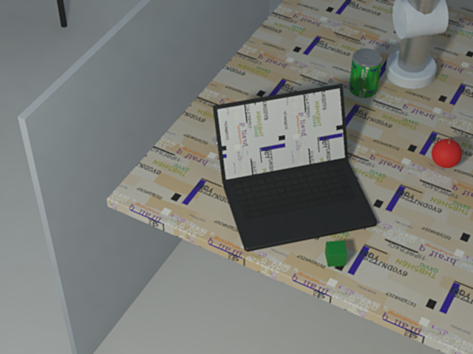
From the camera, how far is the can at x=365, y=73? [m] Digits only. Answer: 2.35
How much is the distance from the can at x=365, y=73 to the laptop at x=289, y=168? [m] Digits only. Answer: 0.34
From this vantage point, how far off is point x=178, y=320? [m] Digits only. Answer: 2.98
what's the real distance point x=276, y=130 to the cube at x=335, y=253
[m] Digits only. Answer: 0.34
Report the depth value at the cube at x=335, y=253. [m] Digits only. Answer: 2.01
